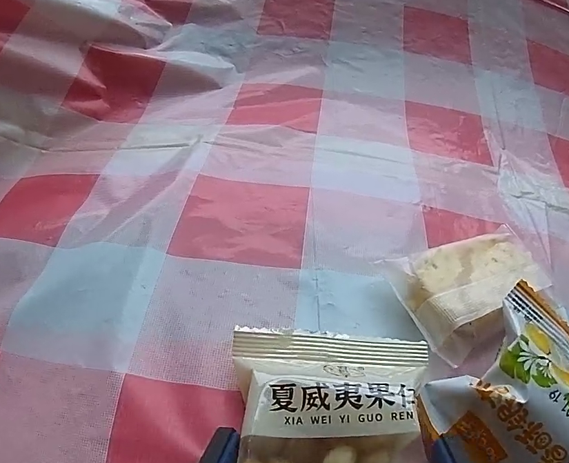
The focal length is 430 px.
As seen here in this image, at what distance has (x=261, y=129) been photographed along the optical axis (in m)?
0.248

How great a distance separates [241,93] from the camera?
10.98 inches

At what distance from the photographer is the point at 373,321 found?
154 millimetres

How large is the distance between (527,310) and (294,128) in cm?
17.0

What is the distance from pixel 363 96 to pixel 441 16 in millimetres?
124

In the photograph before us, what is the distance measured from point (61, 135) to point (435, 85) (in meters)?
0.254

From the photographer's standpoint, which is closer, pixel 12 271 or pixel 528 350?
pixel 528 350

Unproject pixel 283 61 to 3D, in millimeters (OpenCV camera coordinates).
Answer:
(-4, -126, 298)

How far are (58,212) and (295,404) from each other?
6.02 inches

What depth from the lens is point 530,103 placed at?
28.6 cm

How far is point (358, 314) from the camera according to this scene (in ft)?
0.512

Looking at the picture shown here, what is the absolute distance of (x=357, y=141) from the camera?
0.246 meters

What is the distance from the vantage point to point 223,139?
0.238m

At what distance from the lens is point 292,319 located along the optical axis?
0.501 ft

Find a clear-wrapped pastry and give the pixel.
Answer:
(472, 282)

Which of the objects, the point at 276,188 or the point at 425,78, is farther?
the point at 425,78

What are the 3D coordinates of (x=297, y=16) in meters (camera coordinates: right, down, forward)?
(0.005, -0.176, 0.313)

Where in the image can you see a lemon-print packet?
(544, 399)
